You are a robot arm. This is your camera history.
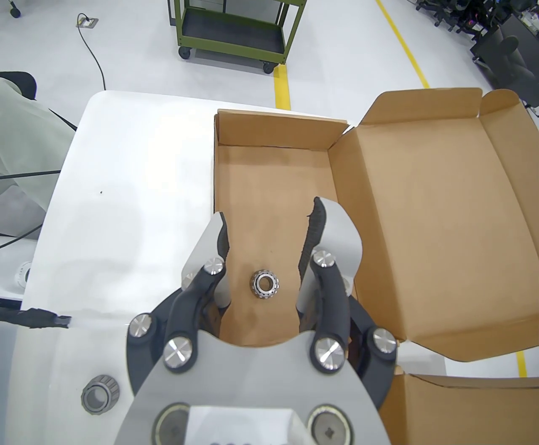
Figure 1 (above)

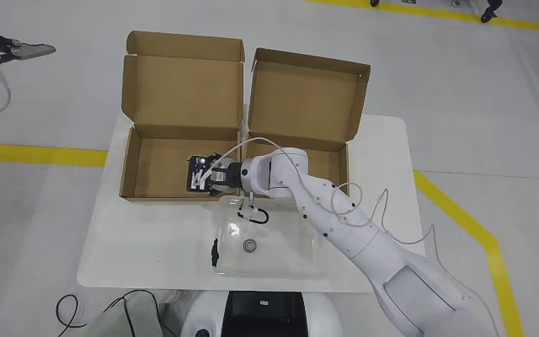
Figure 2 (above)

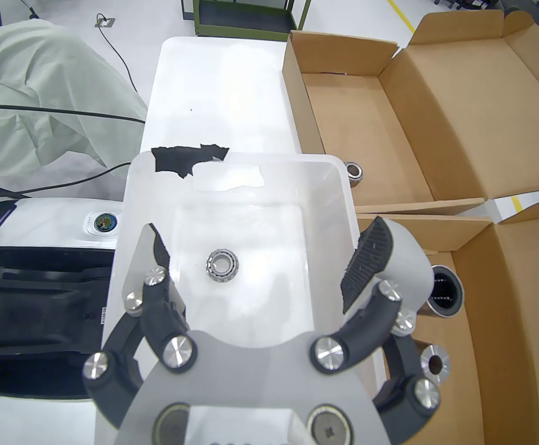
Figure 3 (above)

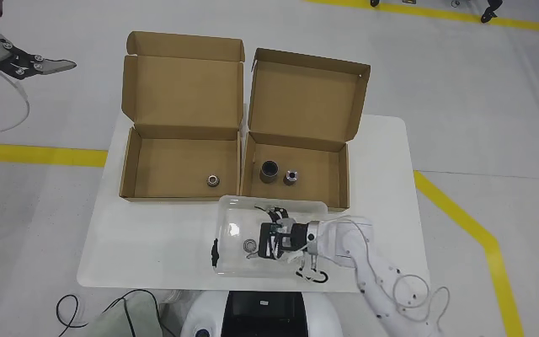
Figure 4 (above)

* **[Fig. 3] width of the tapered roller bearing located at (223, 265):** 1.4 in
